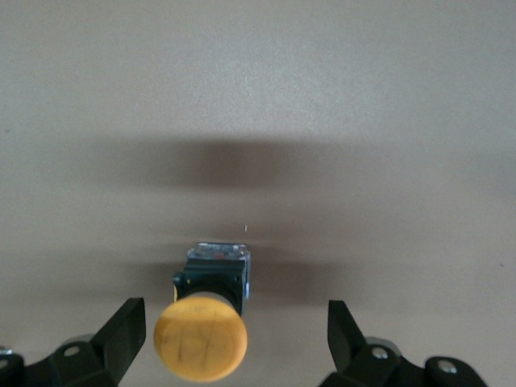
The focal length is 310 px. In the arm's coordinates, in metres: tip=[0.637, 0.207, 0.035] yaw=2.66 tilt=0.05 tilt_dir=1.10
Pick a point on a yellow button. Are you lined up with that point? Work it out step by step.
Yellow button: pixel (199, 337)
Where the gripper would land: (239, 308)
Error right in the picture ~ -0.014 m
Error up in the picture ~ 0.011 m, after correcting for the viewing angle (in raw pixels, the point is below the landing spot)
Picture right, in the arm's axes = (cos(yaw), sin(yaw)) = (cos(2.66), sin(2.66)) = (-0.886, 0.463)
Picture up, in the arm's axes = (-sin(yaw), cos(yaw)) = (-0.463, -0.886)
Move = error right * picture right + error up * picture up = -0.014 * (-0.886, 0.463) + 0.011 * (-0.463, -0.886) = (0.007, -0.016) m
Goal = tip + move = (0.637, 0.207) + (0.007, -0.016) = (0.644, 0.191) m
Length of the move = sqrt(0.007**2 + (-0.016)**2) = 0.017 m
Lined up (within 0.02 m)? 0.017 < 0.02, so yes
